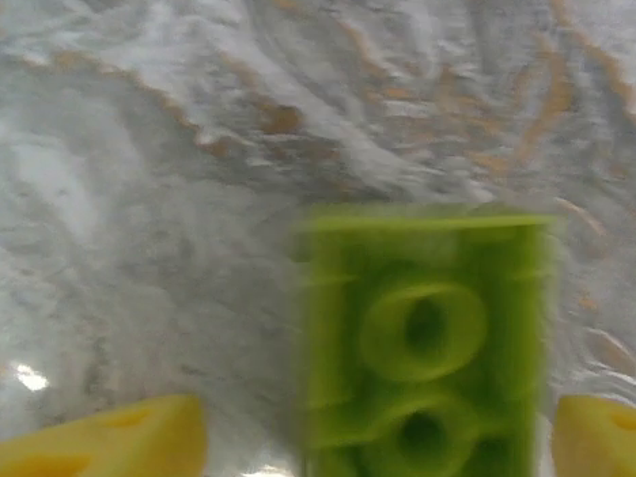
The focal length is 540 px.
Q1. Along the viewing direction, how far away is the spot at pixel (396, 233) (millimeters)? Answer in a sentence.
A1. Measured from the camera, the spot at pixel (396, 233) is 73 millimeters away.

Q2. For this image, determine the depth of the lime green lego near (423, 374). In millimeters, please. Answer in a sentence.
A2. The lime green lego near (423, 374) is at a depth of 73 millimeters.

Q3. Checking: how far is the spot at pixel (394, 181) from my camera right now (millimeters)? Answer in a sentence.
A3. From the viewpoint of this photo, the spot at pixel (394, 181) is 93 millimeters away.

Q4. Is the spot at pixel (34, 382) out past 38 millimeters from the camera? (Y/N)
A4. Y.

